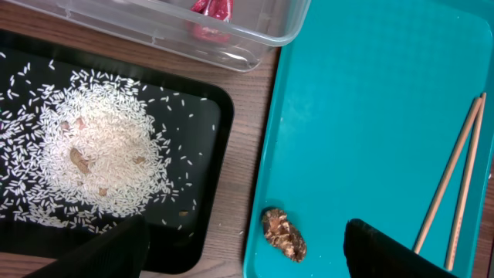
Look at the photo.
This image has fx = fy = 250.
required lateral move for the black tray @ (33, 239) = Left.
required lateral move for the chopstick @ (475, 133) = Right.
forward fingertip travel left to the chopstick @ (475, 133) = 9.1 in.
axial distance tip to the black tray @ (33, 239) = 4.2 in.
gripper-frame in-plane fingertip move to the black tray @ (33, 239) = Left: 8.3 in / down: 4.9 in.
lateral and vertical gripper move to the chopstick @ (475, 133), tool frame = Right: 12.0 in / down: 2.6 in.
